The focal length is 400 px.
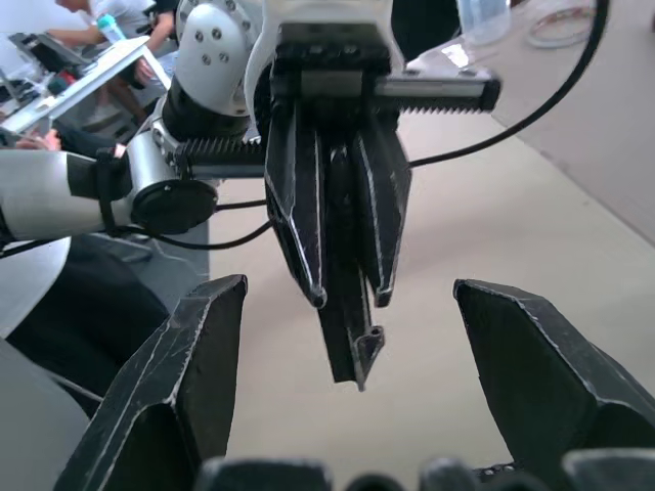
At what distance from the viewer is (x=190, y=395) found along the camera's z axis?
2.51 inches

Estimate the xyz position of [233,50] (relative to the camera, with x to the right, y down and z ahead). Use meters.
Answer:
(-0.048, -0.099, 0.209)

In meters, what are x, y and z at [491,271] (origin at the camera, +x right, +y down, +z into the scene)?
(0.146, 0.027, 0.354)

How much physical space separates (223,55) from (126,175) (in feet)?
0.47

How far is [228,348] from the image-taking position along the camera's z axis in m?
0.09

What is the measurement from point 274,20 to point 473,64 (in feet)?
1.84

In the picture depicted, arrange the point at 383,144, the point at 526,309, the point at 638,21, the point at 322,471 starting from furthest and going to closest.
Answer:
the point at 638,21 > the point at 383,144 > the point at 526,309 > the point at 322,471

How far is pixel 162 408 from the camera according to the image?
5.9 cm

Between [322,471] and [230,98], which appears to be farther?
[230,98]

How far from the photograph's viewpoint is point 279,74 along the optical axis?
126 millimetres

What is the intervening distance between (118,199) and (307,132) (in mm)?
241

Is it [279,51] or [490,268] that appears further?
[490,268]

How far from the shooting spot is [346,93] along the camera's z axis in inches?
4.90

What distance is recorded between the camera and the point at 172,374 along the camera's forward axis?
0.204 feet

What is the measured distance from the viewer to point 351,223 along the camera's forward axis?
4.16 inches

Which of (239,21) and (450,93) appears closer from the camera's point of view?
(450,93)

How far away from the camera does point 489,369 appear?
8.8cm

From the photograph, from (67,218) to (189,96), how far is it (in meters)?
0.15

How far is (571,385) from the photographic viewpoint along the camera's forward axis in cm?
6.2

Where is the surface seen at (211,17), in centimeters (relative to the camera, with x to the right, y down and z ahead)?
(-5.8, -11.3, 20.3)

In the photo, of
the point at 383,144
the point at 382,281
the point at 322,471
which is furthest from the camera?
the point at 383,144

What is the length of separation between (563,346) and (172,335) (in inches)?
2.60

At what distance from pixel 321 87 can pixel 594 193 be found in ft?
1.16
